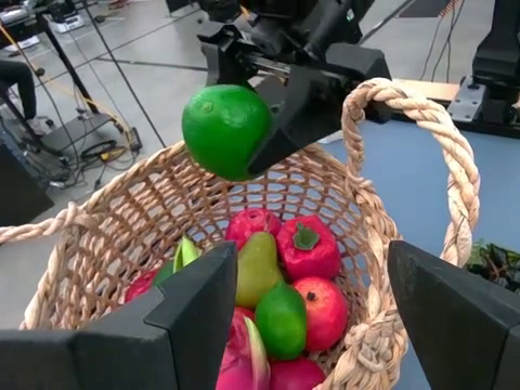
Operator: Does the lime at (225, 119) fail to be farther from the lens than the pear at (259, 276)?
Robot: Yes.
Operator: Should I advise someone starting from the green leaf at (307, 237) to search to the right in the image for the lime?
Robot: No.
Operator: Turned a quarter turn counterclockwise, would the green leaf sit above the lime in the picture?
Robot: Yes.
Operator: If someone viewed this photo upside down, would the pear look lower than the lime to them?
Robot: No.
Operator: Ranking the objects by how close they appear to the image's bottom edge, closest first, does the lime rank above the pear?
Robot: No.
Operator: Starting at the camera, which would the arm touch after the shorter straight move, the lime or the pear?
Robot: The lime.
